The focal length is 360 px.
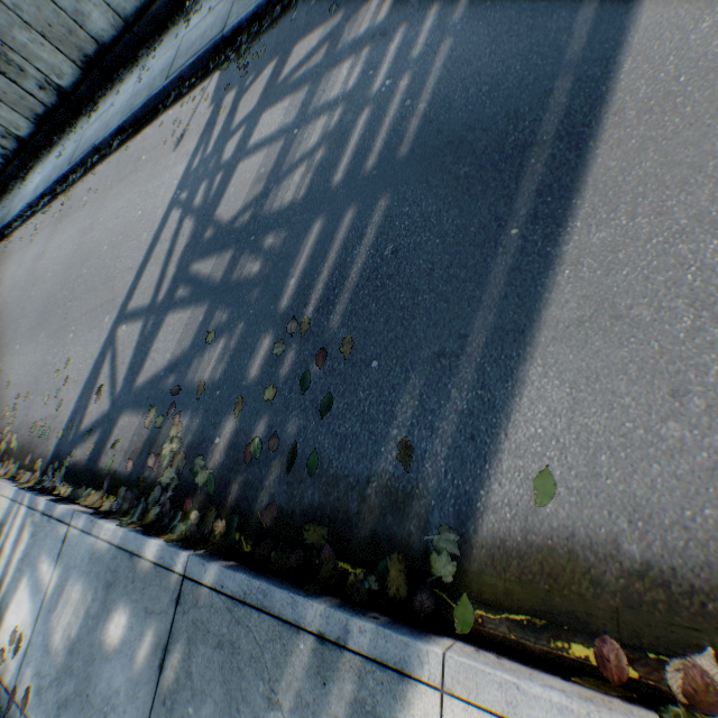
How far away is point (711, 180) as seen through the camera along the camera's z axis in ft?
5.73

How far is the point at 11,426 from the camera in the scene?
234 inches

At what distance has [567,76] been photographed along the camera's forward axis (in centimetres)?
239

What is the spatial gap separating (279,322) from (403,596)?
2.21 metres

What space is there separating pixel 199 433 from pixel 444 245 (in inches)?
103

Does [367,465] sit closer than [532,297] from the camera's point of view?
No

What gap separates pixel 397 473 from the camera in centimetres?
211

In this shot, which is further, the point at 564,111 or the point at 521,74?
the point at 521,74

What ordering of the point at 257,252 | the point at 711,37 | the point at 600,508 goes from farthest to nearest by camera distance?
the point at 257,252 → the point at 711,37 → the point at 600,508

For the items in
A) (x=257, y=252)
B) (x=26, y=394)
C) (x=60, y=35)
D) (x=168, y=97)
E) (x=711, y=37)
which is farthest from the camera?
(x=60, y=35)

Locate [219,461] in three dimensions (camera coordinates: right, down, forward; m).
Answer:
(-1.15, 0.85, 2.96)

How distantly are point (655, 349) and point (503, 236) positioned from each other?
105 centimetres

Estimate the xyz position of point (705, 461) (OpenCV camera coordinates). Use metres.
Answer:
(1.38, 0.41, 1.44)

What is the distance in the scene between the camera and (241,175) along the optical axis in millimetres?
4477

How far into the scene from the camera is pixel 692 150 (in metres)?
1.83

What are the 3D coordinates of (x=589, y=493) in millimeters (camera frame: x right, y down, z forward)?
(1027, 597, 1599)

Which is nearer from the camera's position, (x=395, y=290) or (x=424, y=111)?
(x=395, y=290)

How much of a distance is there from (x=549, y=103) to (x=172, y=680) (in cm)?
443

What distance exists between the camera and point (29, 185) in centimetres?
1262

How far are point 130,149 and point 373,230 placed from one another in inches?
307

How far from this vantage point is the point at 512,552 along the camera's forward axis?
1.68 m

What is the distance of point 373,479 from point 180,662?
1.68 m

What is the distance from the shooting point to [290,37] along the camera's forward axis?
5105mm
